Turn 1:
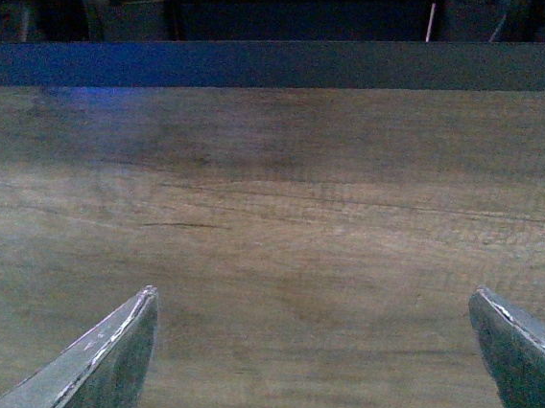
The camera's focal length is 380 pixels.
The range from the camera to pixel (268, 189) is 12in.
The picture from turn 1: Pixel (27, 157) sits 12in from the camera.
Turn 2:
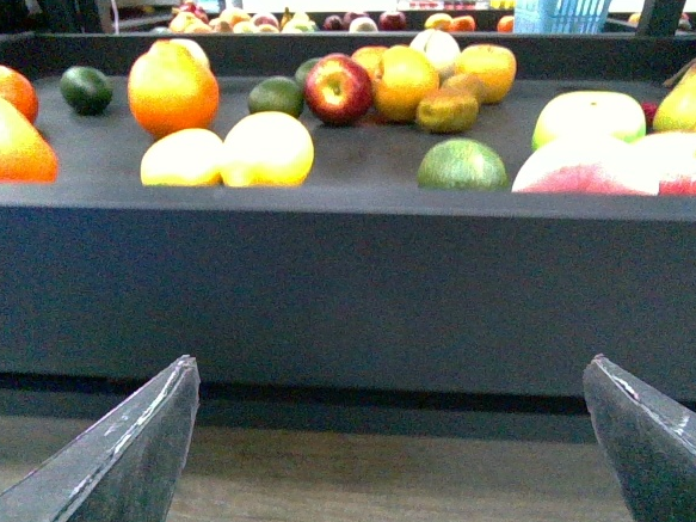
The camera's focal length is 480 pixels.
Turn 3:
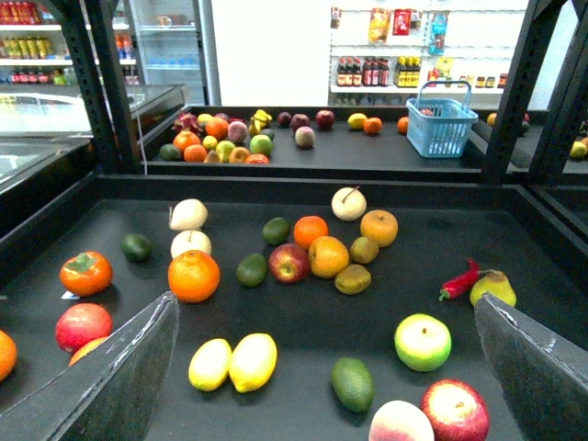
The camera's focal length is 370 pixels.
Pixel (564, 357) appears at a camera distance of 3in.
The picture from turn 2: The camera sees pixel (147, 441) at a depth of 3in.
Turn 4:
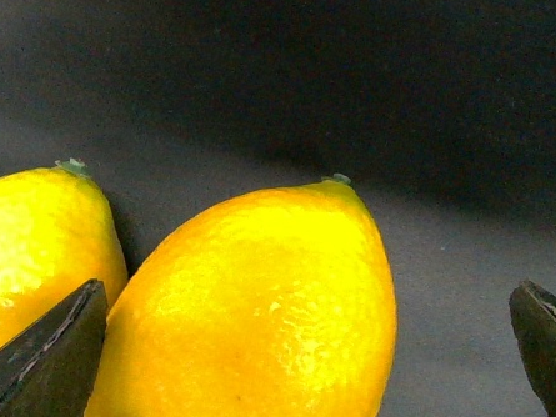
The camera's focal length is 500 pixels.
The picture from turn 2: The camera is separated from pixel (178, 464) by 4in.
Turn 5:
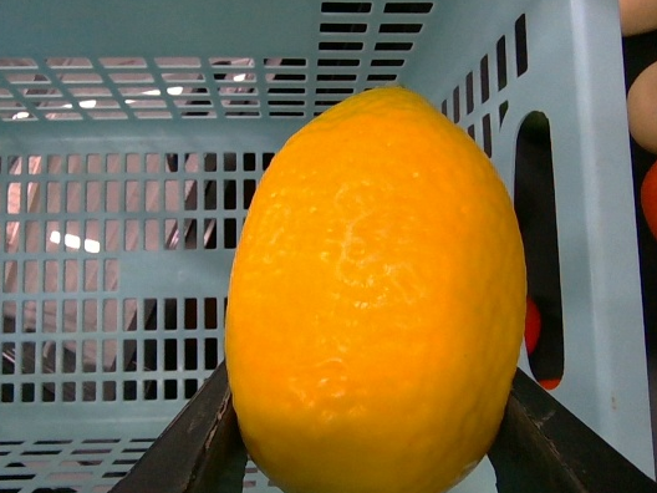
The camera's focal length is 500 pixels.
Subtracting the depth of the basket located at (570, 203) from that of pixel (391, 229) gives -4in.
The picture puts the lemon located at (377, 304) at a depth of 3in.
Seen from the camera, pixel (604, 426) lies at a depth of 6in.
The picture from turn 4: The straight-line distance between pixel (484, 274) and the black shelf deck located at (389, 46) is 3in.
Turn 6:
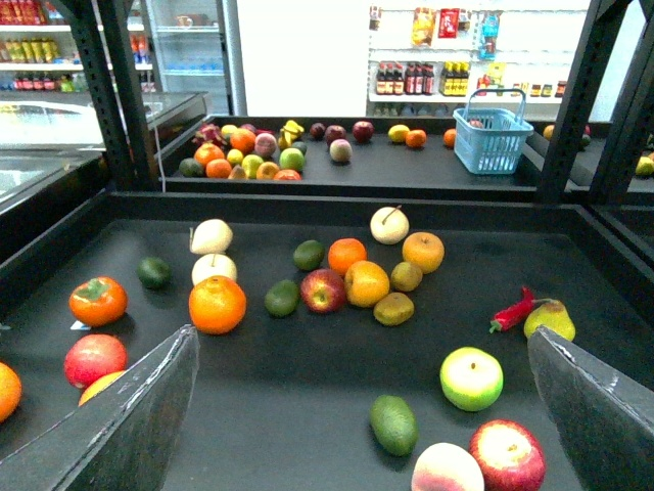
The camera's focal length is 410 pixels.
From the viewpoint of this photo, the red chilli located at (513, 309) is 28in away.
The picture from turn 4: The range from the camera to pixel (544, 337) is 4in.
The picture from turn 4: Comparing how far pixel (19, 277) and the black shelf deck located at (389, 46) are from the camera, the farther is the black shelf deck located at (389, 46).
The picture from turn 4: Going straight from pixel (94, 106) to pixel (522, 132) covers 5in.
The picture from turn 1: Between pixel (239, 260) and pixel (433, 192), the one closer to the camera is pixel (433, 192).
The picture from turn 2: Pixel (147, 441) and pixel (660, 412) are 3in apart.
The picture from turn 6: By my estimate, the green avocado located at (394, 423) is 20in from the camera.
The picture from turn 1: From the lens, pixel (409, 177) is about 11in away.
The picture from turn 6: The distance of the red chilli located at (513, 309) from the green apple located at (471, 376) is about 9in.
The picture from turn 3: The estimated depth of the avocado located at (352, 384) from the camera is 20in.
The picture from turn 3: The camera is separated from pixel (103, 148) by 39in.
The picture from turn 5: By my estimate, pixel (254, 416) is 3in from the camera.
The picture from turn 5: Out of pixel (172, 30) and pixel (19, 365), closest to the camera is pixel (172, 30).
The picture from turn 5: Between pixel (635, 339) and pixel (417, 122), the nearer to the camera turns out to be pixel (417, 122).
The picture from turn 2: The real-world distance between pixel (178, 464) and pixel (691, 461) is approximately 3in.
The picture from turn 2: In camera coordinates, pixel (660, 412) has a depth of 3in.
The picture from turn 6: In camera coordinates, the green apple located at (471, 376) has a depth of 21in.
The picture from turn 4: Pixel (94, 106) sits 6in from the camera.
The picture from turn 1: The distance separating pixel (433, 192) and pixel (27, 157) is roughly 13in.
